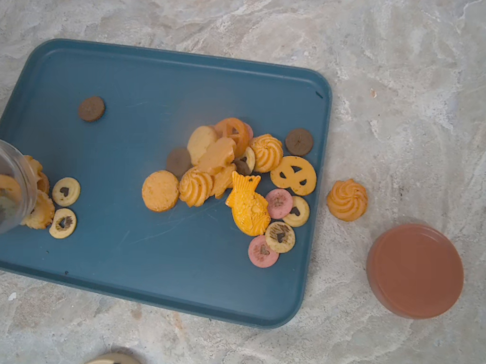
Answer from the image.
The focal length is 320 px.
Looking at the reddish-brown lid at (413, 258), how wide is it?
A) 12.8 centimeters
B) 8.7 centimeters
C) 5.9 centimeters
B
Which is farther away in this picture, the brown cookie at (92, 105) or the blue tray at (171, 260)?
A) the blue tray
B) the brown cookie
B
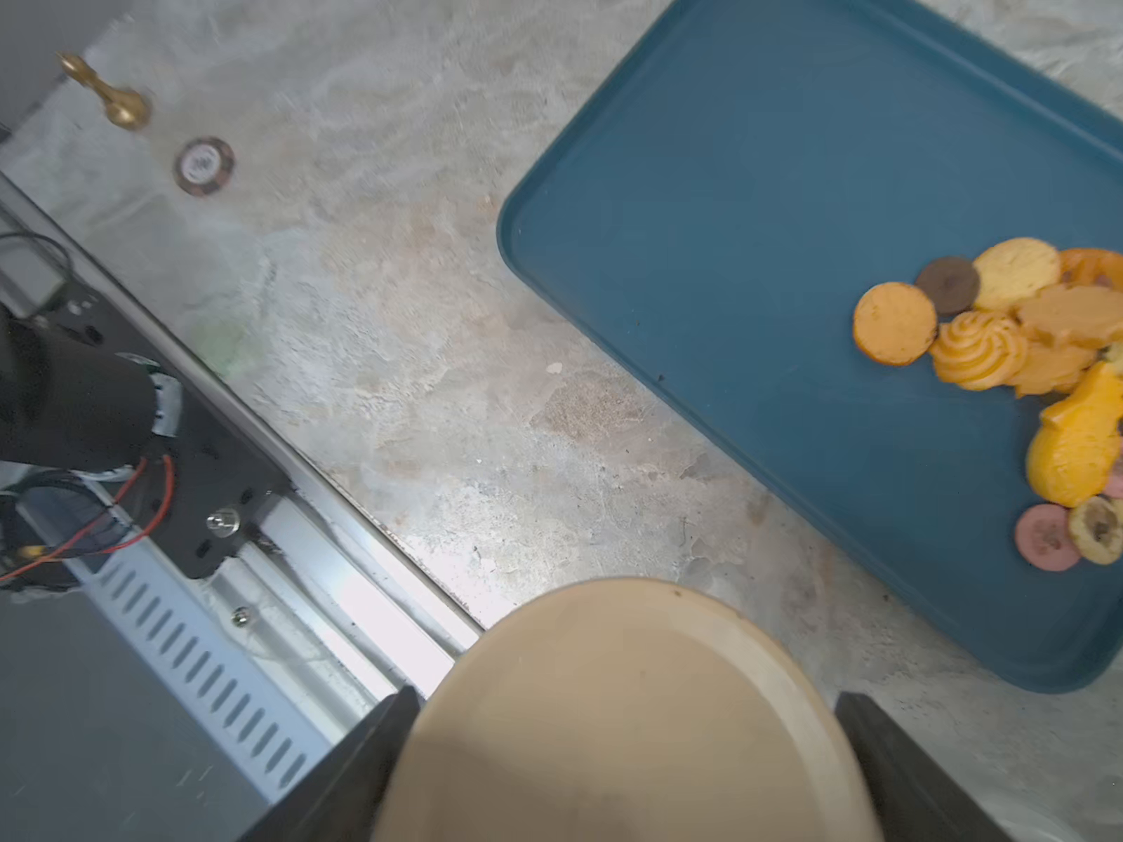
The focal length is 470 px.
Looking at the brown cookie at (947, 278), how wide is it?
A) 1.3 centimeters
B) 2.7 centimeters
B
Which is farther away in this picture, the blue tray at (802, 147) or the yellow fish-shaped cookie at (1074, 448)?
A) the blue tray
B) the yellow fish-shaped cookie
A
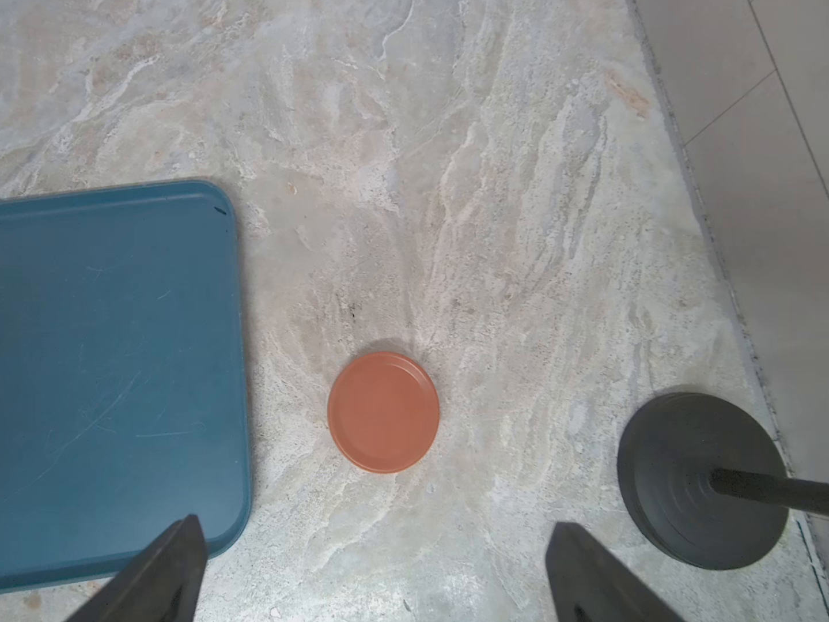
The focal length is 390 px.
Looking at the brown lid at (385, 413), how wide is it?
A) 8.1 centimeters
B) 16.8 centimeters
A
